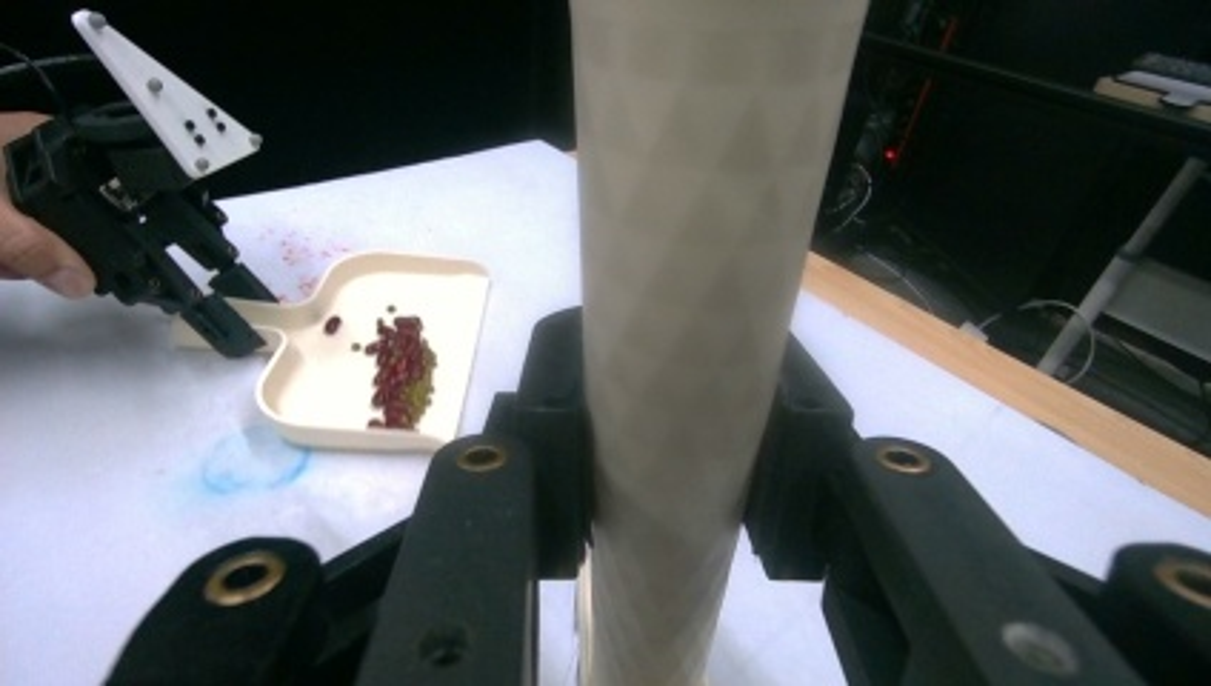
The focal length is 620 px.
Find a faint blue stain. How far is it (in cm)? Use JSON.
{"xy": [249, 464], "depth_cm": 30.3}
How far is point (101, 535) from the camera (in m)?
0.266
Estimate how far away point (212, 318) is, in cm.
33.8
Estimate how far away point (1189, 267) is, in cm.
126.8
